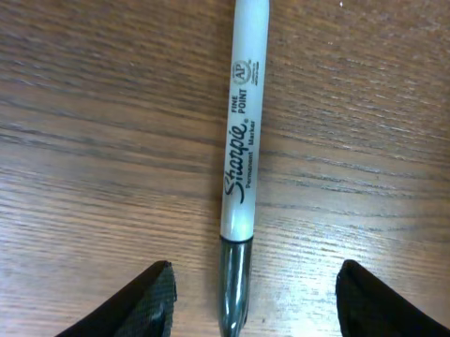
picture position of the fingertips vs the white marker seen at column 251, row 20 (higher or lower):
lower
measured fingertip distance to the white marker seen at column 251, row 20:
80 millimeters
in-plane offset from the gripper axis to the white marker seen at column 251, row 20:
left 2 millimeters, up 72 millimeters
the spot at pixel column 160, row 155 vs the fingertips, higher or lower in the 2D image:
higher
